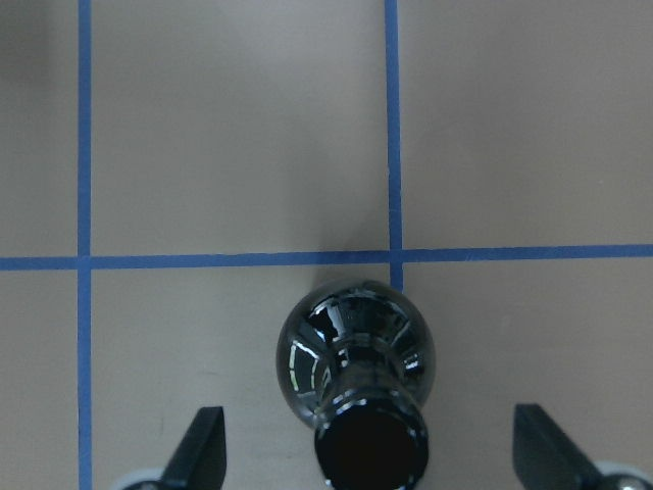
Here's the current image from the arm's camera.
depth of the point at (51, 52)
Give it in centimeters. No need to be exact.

37 cm

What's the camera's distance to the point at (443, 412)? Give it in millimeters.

361 mm

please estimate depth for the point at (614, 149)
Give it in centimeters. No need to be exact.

37 cm

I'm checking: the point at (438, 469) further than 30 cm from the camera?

yes

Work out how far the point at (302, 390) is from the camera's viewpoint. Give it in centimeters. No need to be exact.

21 cm

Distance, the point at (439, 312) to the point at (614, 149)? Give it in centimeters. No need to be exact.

19 cm

